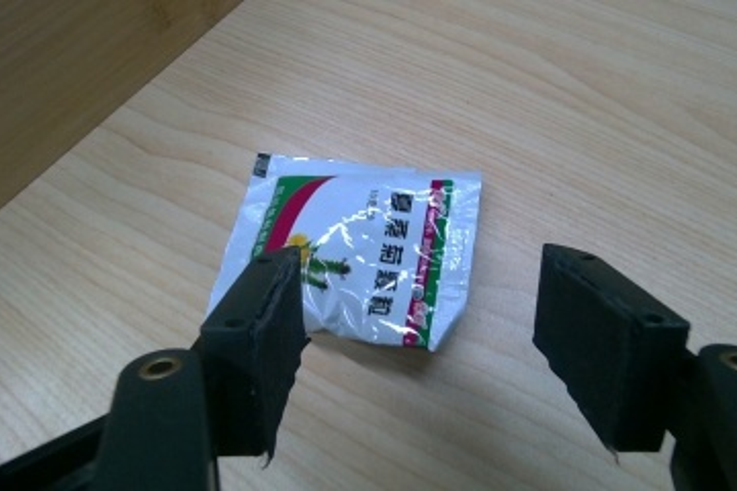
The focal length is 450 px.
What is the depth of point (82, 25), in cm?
15.9
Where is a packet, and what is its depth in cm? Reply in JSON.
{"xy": [377, 221], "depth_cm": 14.4}
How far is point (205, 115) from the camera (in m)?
0.183
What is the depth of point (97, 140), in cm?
17.8
